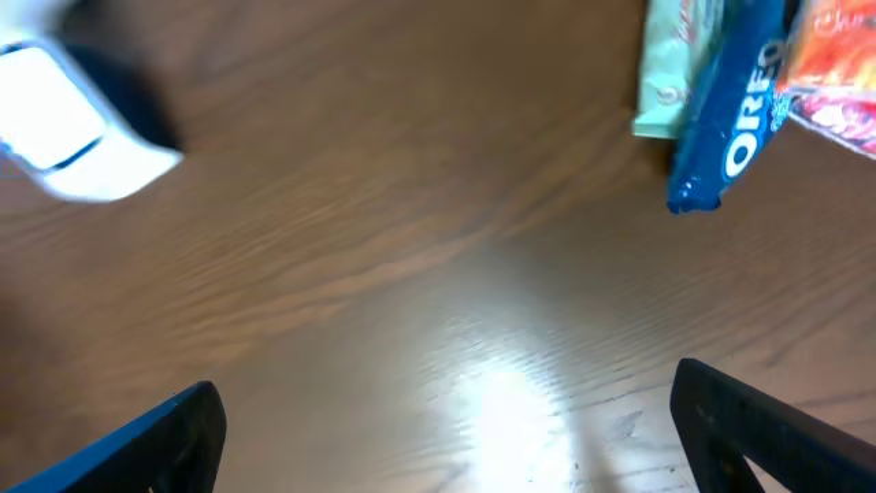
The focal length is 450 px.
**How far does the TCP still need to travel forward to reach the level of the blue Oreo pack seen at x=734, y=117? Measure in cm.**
It's 21.9 cm.

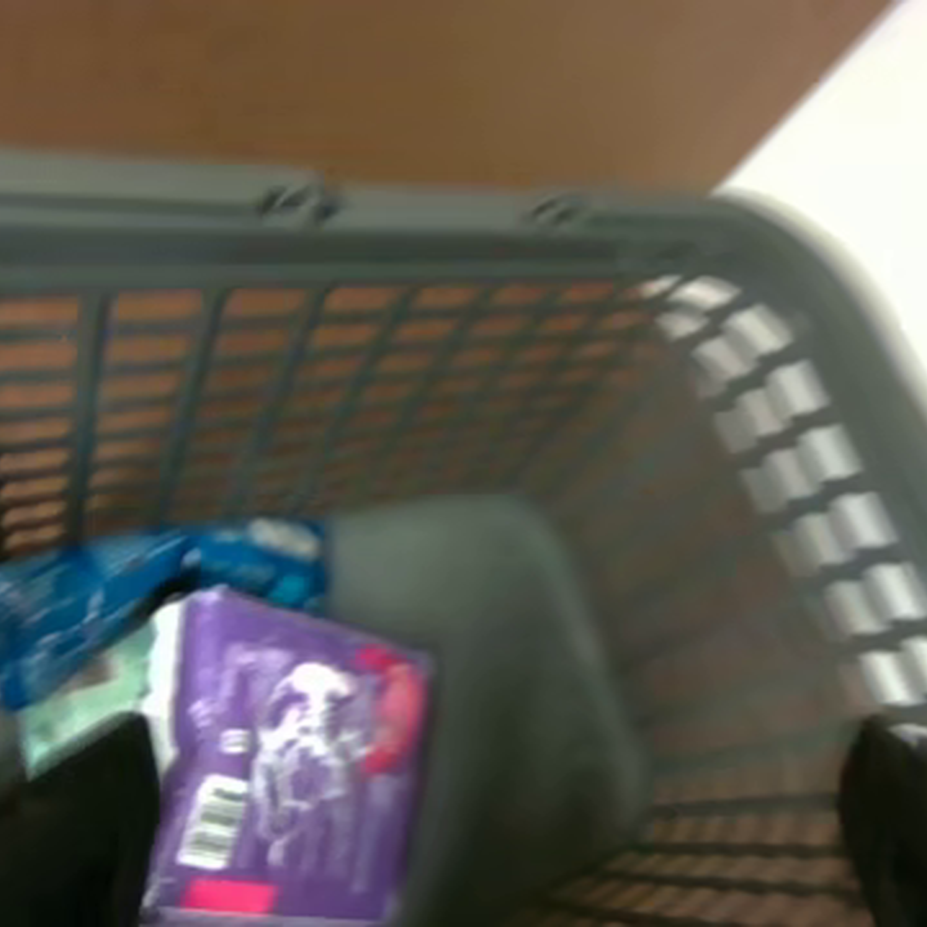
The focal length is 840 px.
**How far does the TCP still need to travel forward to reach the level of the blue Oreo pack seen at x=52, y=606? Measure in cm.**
It's 21.7 cm.

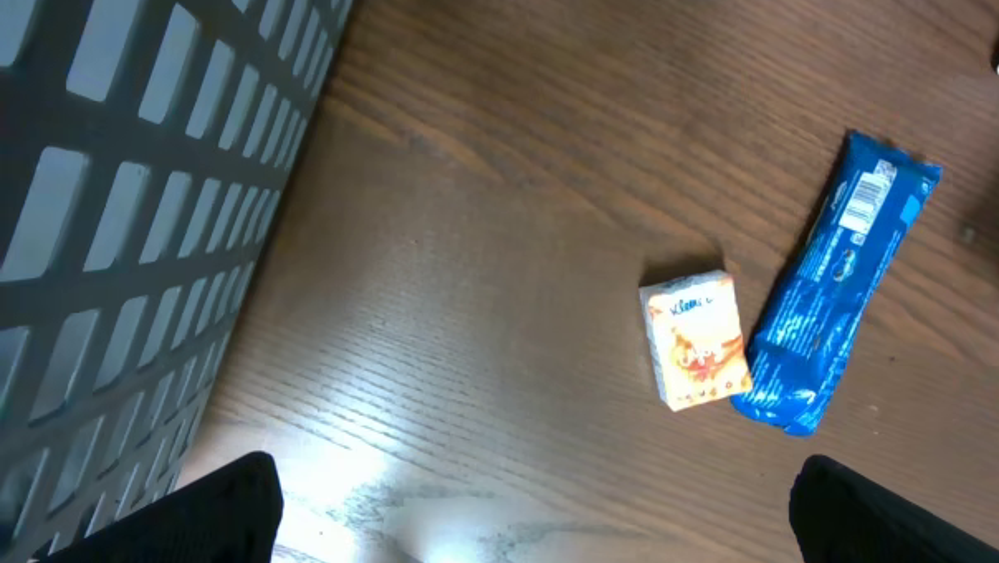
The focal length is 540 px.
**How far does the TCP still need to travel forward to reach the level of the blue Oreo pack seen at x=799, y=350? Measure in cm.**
It's 21.1 cm.

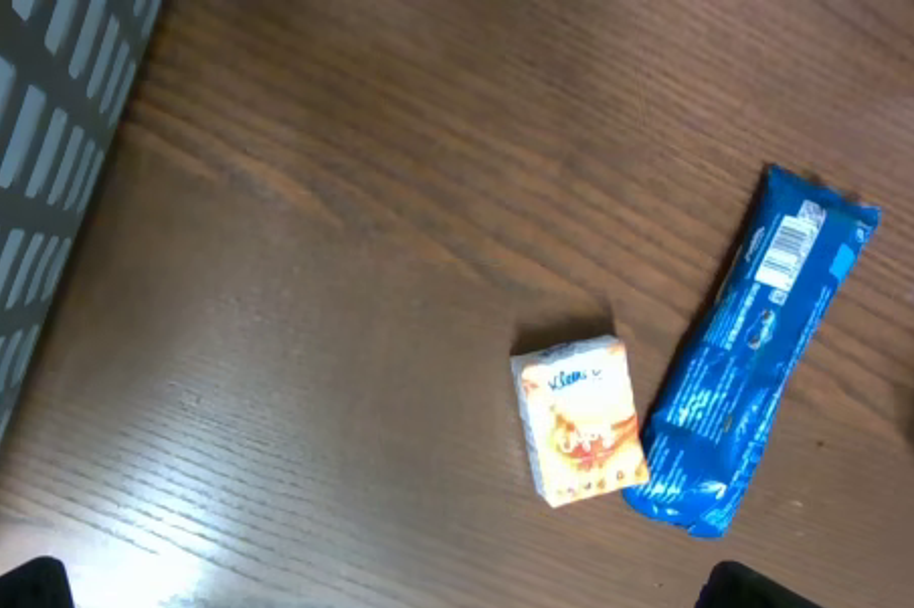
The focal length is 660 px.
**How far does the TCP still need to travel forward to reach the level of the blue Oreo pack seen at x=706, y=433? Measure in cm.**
It's 21.1 cm.

